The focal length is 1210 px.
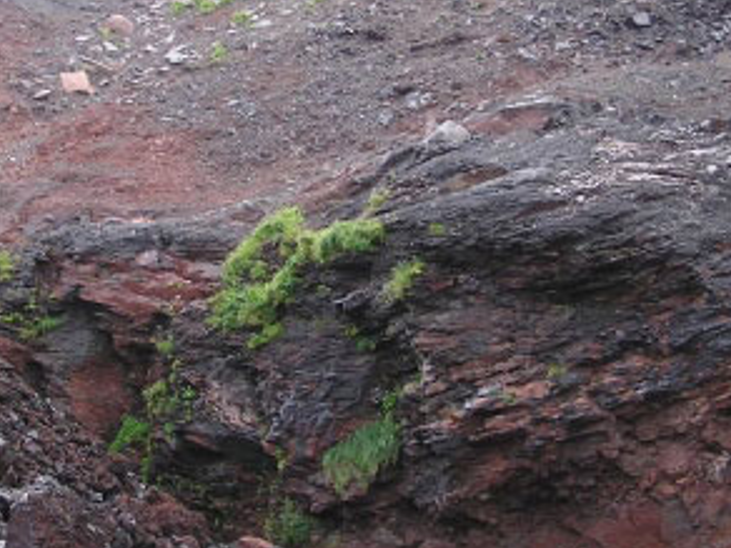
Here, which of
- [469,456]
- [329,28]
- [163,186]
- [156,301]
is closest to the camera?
[469,456]

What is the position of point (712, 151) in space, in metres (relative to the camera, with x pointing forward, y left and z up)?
(12.17, -3.45, 1.23)

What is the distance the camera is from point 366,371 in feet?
39.9

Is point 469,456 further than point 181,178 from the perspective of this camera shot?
No

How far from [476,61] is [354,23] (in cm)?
302

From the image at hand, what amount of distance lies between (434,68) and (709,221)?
24.5ft

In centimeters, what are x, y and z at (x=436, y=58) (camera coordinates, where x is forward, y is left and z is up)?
(1834, -109, 328)

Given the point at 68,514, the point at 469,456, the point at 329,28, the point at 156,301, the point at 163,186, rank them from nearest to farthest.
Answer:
the point at 68,514 → the point at 469,456 → the point at 156,301 → the point at 163,186 → the point at 329,28

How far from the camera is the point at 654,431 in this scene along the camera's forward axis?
35.5ft

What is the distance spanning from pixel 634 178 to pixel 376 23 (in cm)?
902

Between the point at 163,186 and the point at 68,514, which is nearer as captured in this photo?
the point at 68,514

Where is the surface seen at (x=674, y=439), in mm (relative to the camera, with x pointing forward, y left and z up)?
(10783, -2683, -1424)

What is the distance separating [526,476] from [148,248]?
5576 mm

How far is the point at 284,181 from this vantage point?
16.3m

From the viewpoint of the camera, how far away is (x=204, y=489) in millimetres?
12909

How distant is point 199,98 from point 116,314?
233 inches

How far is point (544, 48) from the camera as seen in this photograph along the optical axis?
17574 millimetres

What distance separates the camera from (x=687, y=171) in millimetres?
11849

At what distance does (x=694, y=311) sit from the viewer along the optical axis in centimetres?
1092

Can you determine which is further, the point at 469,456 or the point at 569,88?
the point at 569,88

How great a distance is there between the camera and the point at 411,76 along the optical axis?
58.7 feet

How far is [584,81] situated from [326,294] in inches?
209

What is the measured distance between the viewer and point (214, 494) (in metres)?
12.9
